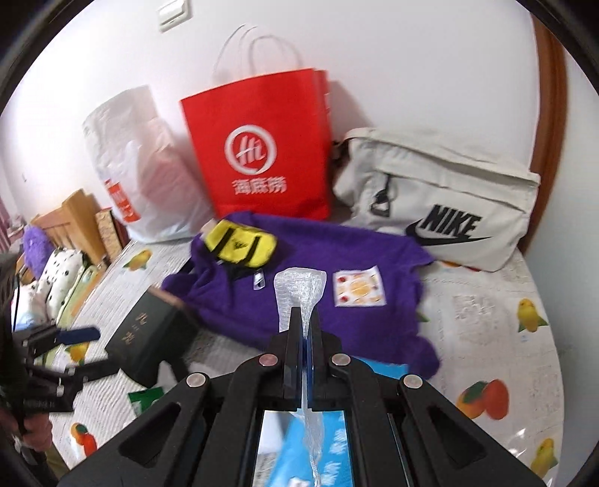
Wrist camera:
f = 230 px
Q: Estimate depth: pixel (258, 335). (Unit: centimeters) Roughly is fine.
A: 23 cm.
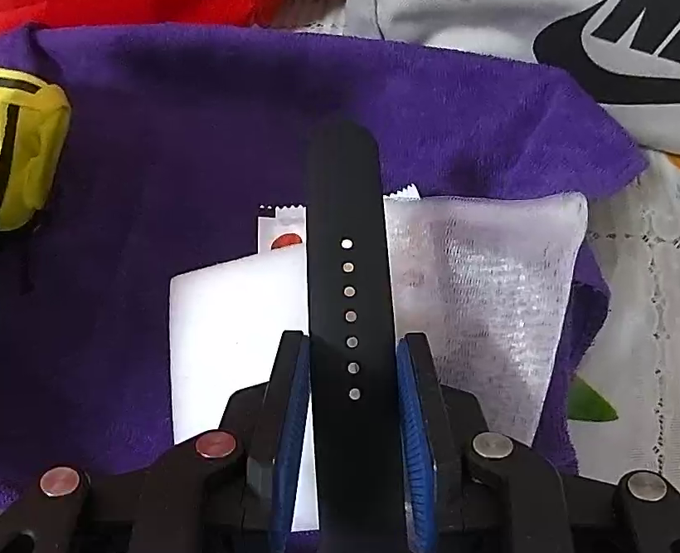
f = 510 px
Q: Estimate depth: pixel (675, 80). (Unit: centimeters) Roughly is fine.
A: 15 cm.
